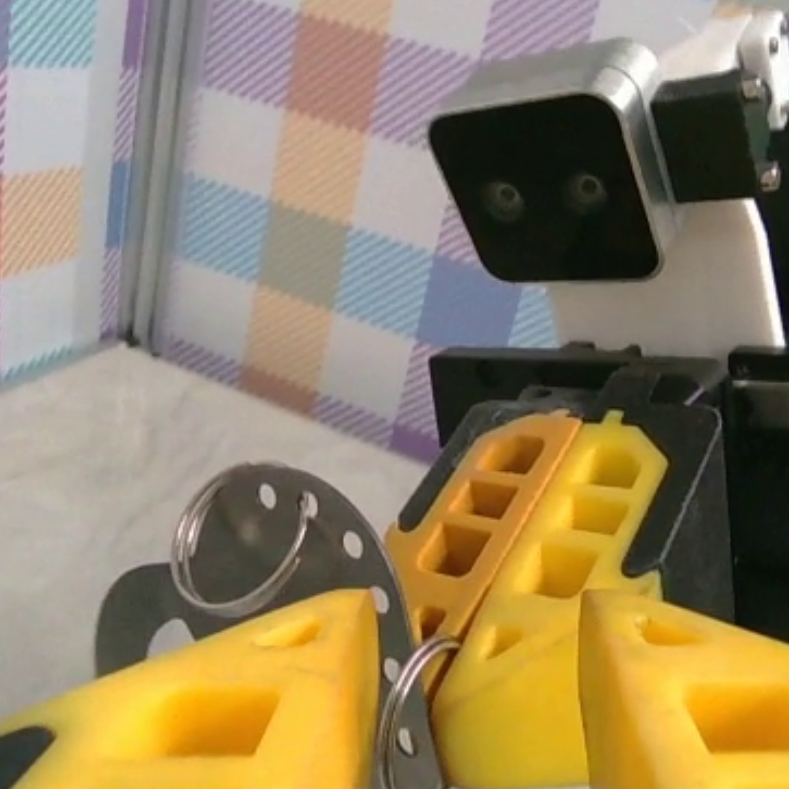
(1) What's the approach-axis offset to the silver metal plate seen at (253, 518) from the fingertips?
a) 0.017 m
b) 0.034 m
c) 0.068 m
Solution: b) 0.034 m
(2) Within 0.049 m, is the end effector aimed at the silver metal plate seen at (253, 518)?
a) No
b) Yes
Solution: b) Yes
